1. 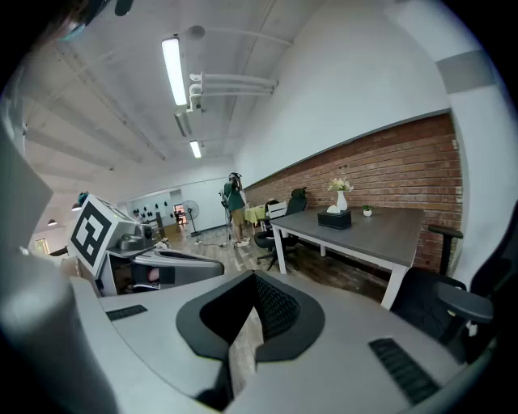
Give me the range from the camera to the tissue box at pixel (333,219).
72 cm
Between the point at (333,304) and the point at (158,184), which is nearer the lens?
the point at (333,304)
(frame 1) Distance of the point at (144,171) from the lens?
373 cm
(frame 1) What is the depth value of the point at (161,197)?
419 cm
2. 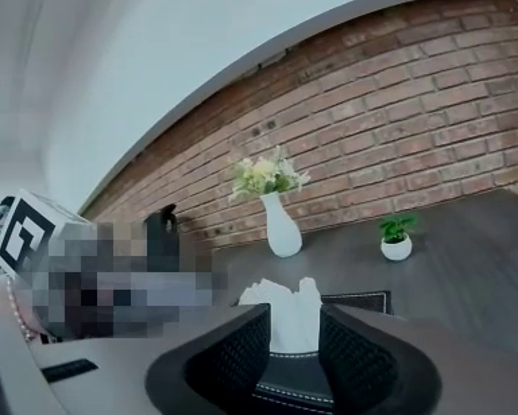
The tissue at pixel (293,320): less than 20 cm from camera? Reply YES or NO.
YES
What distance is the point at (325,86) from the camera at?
61 cm
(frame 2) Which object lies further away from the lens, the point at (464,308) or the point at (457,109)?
the point at (457,109)
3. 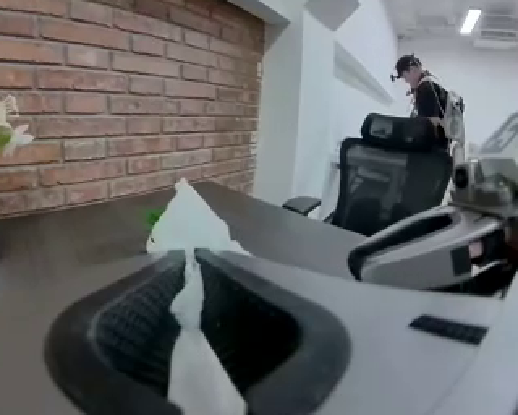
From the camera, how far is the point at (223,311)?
10 cm
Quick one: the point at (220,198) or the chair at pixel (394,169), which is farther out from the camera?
the chair at pixel (394,169)
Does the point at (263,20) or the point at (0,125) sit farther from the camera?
the point at (263,20)
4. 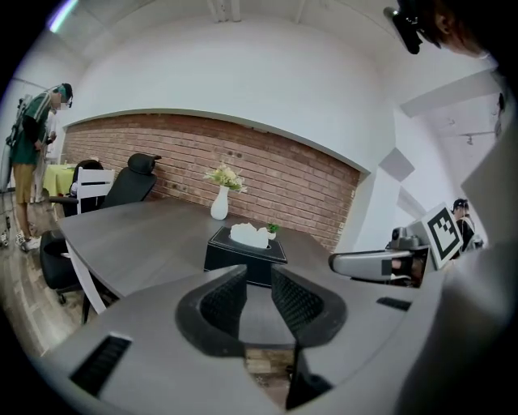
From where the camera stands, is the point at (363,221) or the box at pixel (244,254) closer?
the box at pixel (244,254)
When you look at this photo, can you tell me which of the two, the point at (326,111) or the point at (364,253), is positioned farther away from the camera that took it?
the point at (326,111)
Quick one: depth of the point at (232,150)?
85 cm
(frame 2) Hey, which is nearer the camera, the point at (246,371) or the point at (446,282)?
the point at (246,371)
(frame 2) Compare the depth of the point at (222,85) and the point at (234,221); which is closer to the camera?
the point at (222,85)
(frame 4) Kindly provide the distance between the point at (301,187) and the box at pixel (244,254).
78 cm
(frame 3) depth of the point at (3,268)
27 cm
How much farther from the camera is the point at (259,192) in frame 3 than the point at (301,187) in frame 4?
27 cm
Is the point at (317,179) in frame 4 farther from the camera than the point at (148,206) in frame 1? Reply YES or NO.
NO
